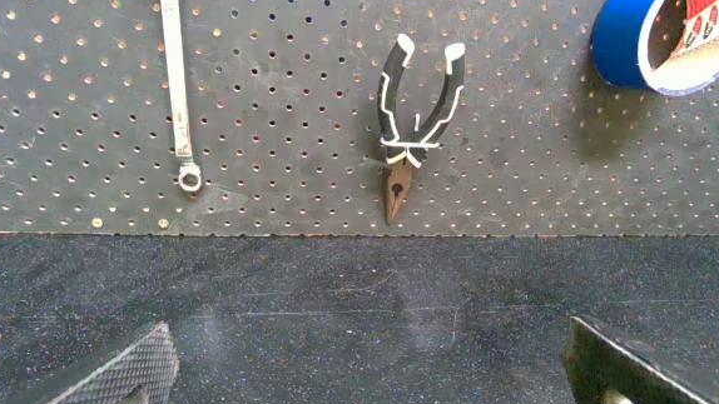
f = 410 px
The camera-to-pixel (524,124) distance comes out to 0.353 meters.
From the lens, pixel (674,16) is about 0.323 meters away.
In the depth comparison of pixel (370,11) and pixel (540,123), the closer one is pixel (370,11).
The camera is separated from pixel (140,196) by 0.334 meters.
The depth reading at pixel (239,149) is 0.329 meters.
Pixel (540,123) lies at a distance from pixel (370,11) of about 0.178 meters.
